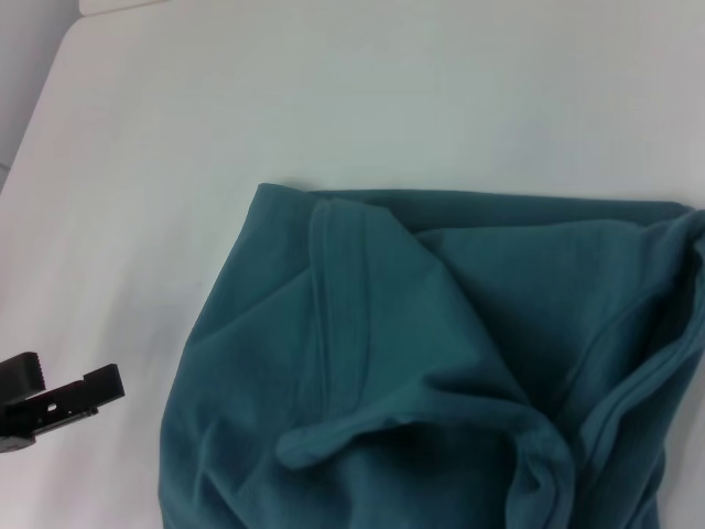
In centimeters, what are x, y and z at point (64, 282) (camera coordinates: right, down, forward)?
(-24.0, 1.2, 54.9)

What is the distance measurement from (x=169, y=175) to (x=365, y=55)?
0.182 meters

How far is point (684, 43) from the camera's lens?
290 mm

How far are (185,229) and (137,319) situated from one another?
7.2 centimetres

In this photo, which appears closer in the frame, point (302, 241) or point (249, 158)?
point (302, 241)

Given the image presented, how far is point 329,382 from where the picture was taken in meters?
0.324

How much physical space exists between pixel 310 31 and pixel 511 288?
0.250 m

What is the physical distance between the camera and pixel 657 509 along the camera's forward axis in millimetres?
244

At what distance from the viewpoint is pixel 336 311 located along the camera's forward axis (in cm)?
33.4

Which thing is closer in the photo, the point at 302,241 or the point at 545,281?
the point at 545,281

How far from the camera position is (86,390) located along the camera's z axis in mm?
373

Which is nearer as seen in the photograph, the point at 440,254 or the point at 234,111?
the point at 440,254

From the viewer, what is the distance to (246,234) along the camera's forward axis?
1.321 ft

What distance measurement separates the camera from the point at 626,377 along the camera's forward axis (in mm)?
258

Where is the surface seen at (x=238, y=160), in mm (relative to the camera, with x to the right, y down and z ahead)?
(-82, -73, 456)

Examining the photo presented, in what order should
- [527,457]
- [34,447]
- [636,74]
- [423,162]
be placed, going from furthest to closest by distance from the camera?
[34,447], [423,162], [636,74], [527,457]

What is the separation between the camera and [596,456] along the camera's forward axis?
9.99 inches

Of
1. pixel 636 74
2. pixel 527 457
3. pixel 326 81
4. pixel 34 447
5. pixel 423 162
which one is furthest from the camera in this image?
pixel 34 447

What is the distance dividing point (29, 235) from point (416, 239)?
1.416 ft

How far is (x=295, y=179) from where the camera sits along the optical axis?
1.361ft

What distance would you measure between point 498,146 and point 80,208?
1.259 ft

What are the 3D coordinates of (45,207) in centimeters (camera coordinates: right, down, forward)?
(-28.2, -5.4, 60.7)

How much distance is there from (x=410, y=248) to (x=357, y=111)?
0.116 metres
